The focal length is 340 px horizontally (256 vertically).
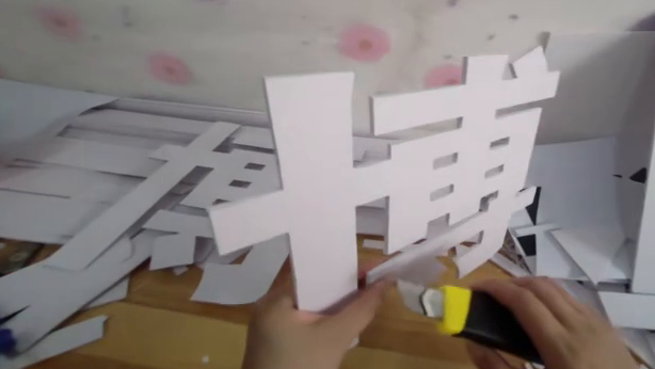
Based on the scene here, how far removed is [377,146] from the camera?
193mm

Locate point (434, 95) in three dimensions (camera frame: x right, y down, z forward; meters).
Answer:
(0.062, -0.069, 0.188)

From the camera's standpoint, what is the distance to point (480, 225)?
32.1 centimetres

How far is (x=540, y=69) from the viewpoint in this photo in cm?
22.1

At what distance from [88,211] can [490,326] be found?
46.9 centimetres

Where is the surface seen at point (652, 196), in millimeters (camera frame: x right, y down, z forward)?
(358, 28, 330)

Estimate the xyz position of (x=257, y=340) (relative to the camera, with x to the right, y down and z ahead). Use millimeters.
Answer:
(-36, 115, 259)

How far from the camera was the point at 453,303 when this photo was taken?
0.752 ft

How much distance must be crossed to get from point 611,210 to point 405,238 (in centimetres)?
34.9

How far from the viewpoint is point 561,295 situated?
0.741 ft

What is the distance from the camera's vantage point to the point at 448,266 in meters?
0.333

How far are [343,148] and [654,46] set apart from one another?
454mm

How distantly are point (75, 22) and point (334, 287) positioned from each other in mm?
640

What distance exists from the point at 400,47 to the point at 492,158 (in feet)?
0.916

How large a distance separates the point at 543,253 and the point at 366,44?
42.3cm

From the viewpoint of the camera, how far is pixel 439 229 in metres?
0.284

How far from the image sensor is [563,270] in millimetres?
386

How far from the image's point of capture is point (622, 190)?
0.422 m
